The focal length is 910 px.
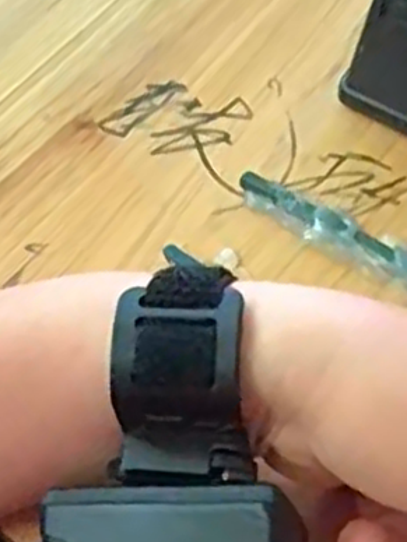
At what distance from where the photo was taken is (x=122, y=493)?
0.248 meters

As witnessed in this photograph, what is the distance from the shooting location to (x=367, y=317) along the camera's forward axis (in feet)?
0.797

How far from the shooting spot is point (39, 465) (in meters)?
0.266

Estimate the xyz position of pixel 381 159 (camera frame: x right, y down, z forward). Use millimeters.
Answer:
(73, -46, 381)

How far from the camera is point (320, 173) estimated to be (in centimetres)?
37.8

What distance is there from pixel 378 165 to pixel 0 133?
0.545 ft

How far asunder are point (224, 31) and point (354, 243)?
14.0cm

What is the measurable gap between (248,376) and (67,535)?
0.068 meters

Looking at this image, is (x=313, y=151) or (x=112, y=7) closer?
(x=313, y=151)

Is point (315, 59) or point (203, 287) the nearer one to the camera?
point (203, 287)

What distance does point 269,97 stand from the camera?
404 mm

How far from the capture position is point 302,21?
43.1 centimetres

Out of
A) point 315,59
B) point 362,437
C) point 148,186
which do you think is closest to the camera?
point 362,437

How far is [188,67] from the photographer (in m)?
0.417

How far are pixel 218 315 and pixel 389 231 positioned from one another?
0.141 m

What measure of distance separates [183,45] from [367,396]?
241 mm

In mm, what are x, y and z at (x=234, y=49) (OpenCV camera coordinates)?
(14, -104, 424)

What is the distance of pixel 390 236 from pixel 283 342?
0.134 m

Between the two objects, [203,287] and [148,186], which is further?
[148,186]

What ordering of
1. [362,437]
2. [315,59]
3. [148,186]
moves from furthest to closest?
[315,59], [148,186], [362,437]

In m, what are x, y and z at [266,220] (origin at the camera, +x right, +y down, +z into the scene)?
(0.025, -0.020, 0.363)

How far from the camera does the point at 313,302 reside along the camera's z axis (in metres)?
0.248

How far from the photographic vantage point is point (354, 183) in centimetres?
37.5
